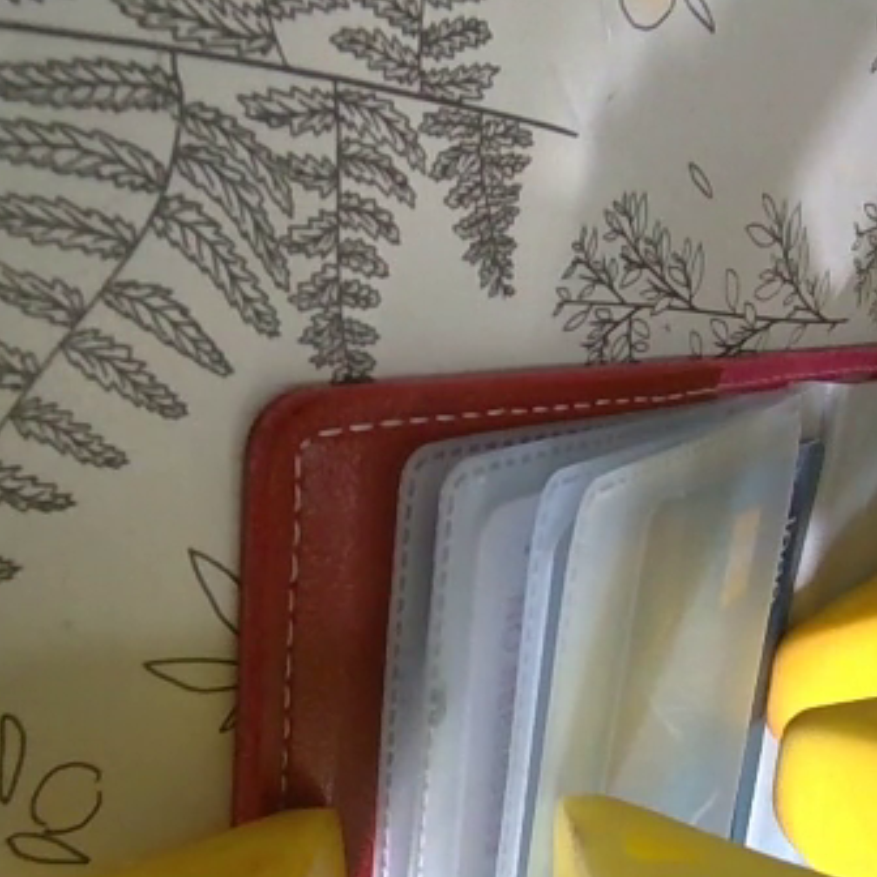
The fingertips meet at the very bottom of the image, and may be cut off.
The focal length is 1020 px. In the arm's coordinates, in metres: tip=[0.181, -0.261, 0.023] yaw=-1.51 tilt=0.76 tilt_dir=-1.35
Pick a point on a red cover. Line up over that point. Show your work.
Red cover: pixel (327, 445)
Going straight down, the gripper lands at: (408, 825)
Error right in the picture ≈ -0.006 m
Error up in the picture ≈ 0.038 m
Picture right, in the arm's axes = (cos(yaw), sin(yaw)) = (cos(-1.51), sin(-1.51)) = (0.061, -0.998)
Picture up, in the arm's axes = (-sin(yaw), cos(yaw)) = (0.998, 0.061)
Move = error right × picture right + error up × picture up = -0.006 × (0.061, -0.998) + 0.038 × (0.998, 0.061) = (0.038, 0.008) m
New position = tip + move = (0.181, -0.261) + (0.038, 0.008) = (0.219, -0.253) m
Distance to move = √(0.038² + 0.008²) = 0.039 m
Lined up before moving (within 0.02 m)? 0.039 ≥ 0.02, so no
